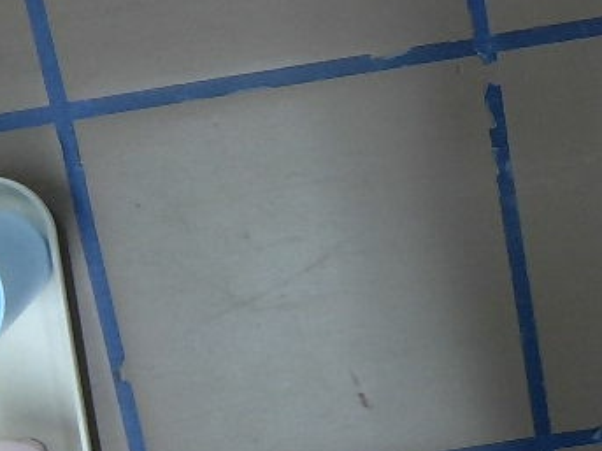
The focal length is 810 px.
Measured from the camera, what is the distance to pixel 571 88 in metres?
0.443

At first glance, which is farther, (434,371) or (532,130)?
(434,371)

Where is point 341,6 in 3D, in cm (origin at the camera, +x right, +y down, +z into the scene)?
(2.2, -12.2, 44.7)

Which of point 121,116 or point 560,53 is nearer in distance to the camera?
point 560,53

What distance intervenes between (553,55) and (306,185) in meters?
0.158

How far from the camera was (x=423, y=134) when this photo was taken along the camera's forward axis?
0.456 metres

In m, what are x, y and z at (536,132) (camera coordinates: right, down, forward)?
(0.133, -0.053, 0.450)

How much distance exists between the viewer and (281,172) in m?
0.468

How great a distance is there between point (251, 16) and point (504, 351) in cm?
24.2

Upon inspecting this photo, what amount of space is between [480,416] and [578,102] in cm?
19.5

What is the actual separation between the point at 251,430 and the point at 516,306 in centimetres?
17.5

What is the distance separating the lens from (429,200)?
463mm

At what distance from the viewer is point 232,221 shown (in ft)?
1.562

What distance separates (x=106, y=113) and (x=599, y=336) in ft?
1.027

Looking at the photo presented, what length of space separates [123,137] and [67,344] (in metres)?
0.126

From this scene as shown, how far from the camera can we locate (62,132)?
1.558 ft

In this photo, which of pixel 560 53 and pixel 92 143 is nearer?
pixel 560 53

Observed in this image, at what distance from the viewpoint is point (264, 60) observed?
0.457m

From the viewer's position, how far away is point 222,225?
477mm

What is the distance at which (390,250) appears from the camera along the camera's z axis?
0.470m

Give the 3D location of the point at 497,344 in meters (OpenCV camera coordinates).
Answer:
(0.116, 0.071, 0.475)
